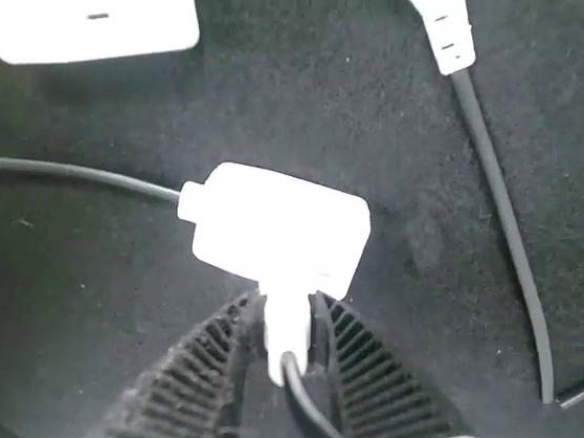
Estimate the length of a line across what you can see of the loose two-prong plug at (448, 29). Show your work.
Physical size ~ 1.1 cm
Edges: (428, 38), (468, 21)
Size in pixels = sqrt((468 - 428)**2 + (38 - 21)**2) = 43 px
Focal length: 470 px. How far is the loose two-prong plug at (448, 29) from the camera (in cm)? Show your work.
Depth = focal length * physical size / size in pixels = 470 * 1.1 / 43 = 12.0 cm
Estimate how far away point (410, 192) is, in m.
0.149
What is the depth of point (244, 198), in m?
0.132
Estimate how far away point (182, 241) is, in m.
0.157
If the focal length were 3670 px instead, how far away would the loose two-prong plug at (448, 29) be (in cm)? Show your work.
Depth = focal length * physical size / size in pixels = 3670 * 1.1 / 43 = 93.9 cm
